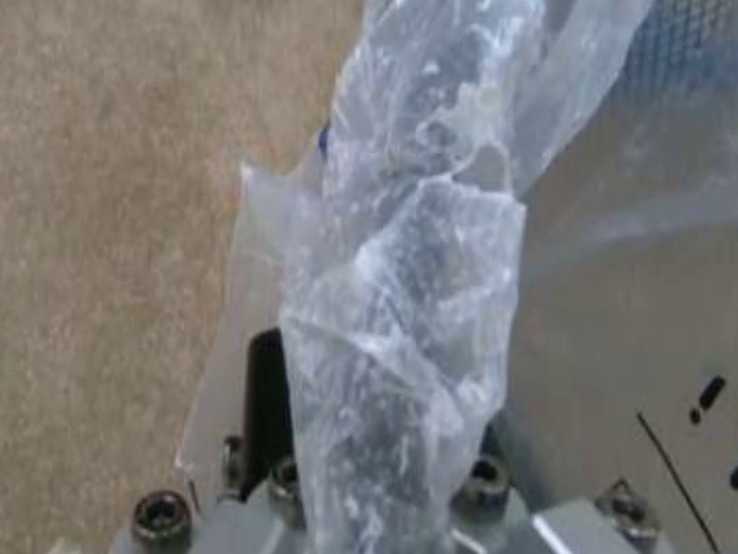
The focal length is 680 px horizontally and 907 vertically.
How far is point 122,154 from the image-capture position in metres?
0.444

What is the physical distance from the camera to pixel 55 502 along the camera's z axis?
1.127 feet

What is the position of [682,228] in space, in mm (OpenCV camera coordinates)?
(96, -11, 224)

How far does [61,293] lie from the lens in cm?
39.0

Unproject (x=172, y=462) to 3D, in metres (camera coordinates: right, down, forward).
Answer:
(-0.113, 0.080, 0.376)

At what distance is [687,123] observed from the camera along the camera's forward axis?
20.7 centimetres

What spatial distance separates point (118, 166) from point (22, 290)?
0.303 ft

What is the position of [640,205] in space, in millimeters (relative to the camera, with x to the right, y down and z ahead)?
(84, -16, 224)

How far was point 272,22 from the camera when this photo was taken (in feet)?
1.778

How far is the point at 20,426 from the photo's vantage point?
0.351 meters

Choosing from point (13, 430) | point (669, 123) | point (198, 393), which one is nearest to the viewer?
point (669, 123)

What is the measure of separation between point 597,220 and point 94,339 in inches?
11.33

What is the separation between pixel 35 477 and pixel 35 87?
20.7 centimetres

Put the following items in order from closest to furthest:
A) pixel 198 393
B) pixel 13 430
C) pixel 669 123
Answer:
1. pixel 669 123
2. pixel 13 430
3. pixel 198 393

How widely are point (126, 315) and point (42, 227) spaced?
0.225 feet

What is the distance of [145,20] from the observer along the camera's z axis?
497 millimetres

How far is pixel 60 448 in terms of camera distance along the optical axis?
0.355 metres

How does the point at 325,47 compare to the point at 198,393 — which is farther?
the point at 325,47

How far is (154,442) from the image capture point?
376mm

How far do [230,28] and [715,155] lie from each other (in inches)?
15.44

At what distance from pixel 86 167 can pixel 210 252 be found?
92 millimetres

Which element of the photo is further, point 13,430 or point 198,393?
point 198,393
